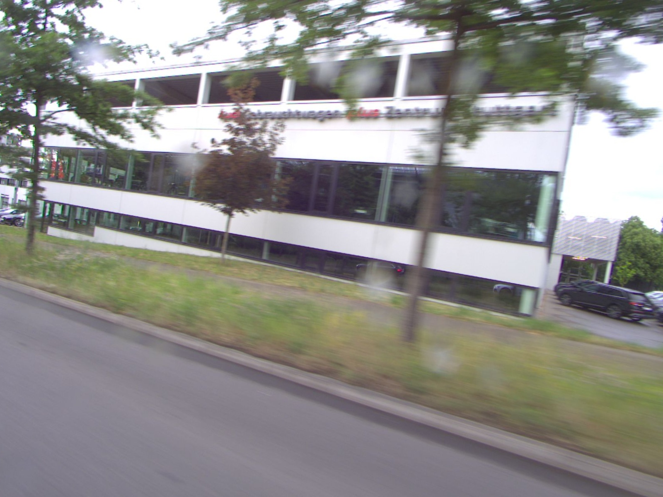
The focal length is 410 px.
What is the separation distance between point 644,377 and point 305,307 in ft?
15.9

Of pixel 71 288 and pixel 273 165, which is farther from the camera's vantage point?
pixel 273 165

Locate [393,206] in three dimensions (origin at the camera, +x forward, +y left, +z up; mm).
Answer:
(30316, -4459, 2924)

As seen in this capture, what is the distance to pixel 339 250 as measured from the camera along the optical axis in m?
18.7

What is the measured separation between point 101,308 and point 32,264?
4110 mm

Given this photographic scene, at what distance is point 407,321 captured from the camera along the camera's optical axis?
6093 mm

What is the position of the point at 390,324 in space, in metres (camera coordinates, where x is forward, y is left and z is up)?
(7.72, -1.10, -1.38)

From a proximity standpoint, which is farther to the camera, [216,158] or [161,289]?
[216,158]

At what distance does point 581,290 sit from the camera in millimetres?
25316

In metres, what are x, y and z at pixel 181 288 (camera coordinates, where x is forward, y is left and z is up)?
(8.63, 3.25, -0.84)

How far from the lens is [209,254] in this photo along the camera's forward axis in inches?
878

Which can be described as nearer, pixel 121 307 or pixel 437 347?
pixel 437 347

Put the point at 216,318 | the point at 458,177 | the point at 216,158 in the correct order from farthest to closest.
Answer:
the point at 216,158
the point at 216,318
the point at 458,177

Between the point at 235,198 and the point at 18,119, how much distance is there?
7327 mm

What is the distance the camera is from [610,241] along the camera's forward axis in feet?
165

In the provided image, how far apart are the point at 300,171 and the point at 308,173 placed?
600 millimetres

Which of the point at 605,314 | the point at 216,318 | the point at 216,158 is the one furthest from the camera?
the point at 605,314

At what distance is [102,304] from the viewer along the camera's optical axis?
7.23 metres

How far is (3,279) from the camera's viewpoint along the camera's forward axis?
880 cm

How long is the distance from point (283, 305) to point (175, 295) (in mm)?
1959

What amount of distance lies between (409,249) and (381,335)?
10.8 metres

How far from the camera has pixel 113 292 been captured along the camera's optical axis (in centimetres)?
791

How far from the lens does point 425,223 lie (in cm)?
603
